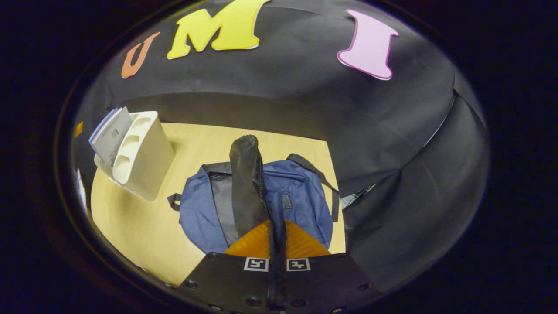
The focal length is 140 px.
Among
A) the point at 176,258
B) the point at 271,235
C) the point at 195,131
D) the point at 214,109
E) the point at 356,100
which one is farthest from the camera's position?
the point at 195,131

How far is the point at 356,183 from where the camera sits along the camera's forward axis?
681 mm

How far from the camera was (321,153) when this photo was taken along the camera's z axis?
55.5 centimetres

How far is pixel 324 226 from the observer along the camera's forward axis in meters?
0.321

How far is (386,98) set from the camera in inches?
12.24

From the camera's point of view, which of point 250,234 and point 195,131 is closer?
point 250,234

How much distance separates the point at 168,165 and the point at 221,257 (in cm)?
47.7

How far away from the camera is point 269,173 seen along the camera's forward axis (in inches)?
15.60

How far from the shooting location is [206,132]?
51.5cm

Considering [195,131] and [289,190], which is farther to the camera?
[195,131]

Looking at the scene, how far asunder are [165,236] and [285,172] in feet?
1.409

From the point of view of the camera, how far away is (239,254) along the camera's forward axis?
0.079 meters

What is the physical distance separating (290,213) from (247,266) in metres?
0.291

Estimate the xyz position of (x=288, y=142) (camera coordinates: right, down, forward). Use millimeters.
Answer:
(52, -123, 552)

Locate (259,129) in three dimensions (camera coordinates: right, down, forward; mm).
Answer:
(-64, -185, 554)

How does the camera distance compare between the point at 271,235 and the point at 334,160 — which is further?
the point at 334,160

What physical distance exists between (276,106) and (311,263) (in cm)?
46.7

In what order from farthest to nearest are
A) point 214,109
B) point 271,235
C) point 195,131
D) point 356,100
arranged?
point 195,131
point 214,109
point 356,100
point 271,235

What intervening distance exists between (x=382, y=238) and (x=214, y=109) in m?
1.015

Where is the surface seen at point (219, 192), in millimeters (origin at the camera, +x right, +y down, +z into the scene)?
(-150, 68, 363)

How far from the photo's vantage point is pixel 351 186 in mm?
710

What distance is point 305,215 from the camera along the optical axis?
339 millimetres

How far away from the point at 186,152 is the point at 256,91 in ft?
1.127
